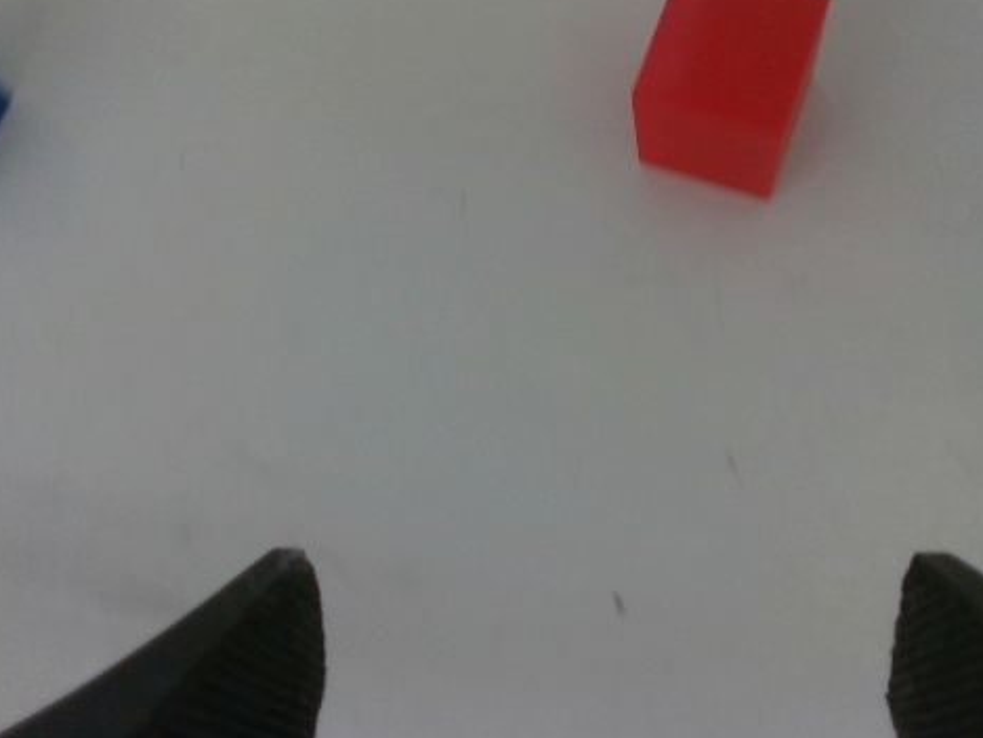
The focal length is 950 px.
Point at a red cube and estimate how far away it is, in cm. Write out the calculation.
Location: (729, 89)
Opposite edges: (648, 52), (803, 98)
Size in pixels = √((803 − 648)² + (98 − 52)²) = 162 px
Physical size ≈ 5.2 cm
Distance from the camera = focal length × physical size / size in pixels = 950 × 5.2 / 162 = 30.5 cm
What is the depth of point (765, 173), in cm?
33.3
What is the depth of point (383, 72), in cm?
38.5
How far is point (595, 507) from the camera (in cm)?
33.9
